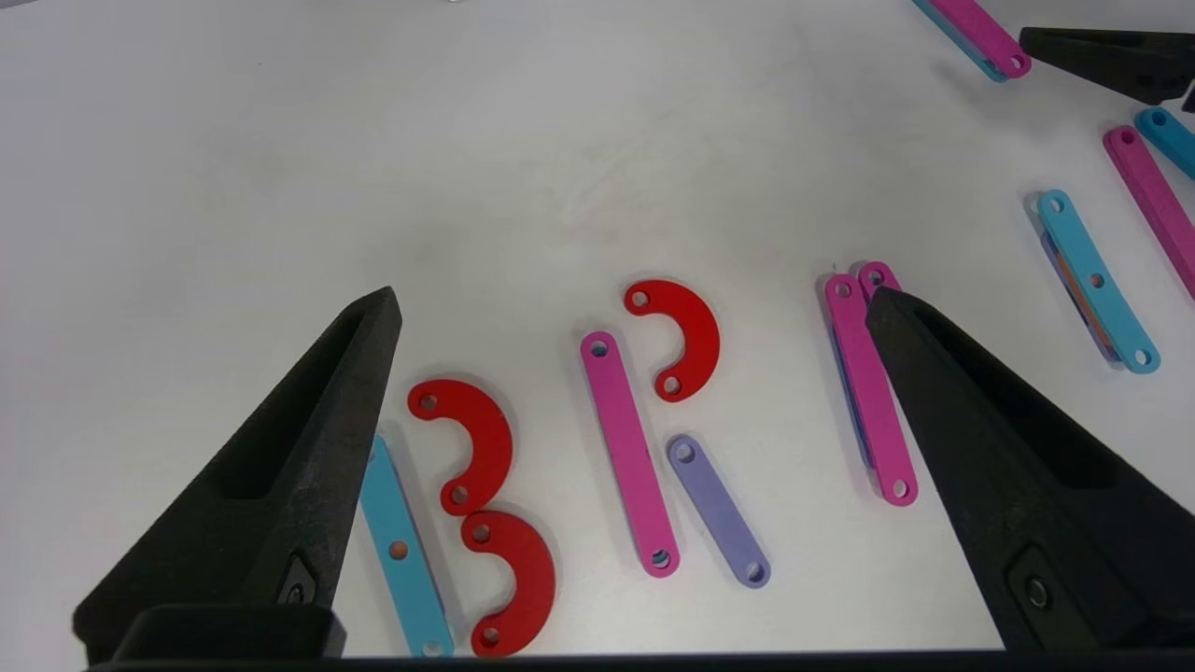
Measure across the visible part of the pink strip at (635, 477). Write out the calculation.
Real size: about 13.3 cm
Edge pixels: (593, 332), (665, 576)
Size in the image = sqrt((665 - 593)^2 + (576 - 332)^2) = 254 px
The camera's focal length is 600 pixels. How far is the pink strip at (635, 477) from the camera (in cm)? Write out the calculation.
Distance = focal length * real size / size in the image = 600 * 13.3 / 254 = 31.4 cm
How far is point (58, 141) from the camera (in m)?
0.33
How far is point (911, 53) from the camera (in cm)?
38.2
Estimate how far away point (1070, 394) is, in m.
0.35
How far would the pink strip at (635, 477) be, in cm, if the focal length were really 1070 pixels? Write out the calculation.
Distance = focal length * real size / size in the image = 1070 * 13.3 / 254 = 56.0 cm
